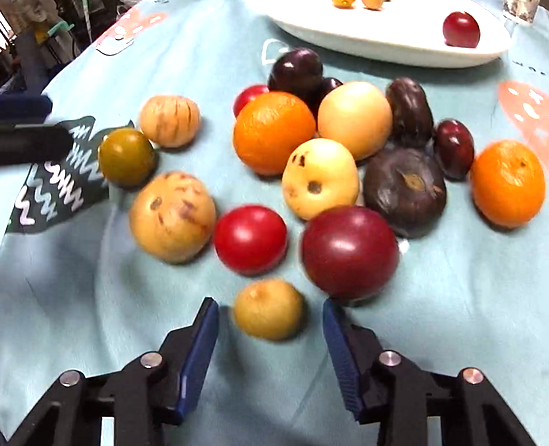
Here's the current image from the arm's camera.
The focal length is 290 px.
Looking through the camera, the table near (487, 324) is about 10 cm away.
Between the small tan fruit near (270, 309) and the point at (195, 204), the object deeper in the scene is the point at (195, 204).
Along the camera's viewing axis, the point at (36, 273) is 16 cm out.
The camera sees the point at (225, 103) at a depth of 20 cm.
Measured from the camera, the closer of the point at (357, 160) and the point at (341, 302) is the point at (341, 302).
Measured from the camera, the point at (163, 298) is 14 cm away.
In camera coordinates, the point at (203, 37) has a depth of 27 cm.
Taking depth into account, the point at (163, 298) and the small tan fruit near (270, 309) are 6 cm apart.
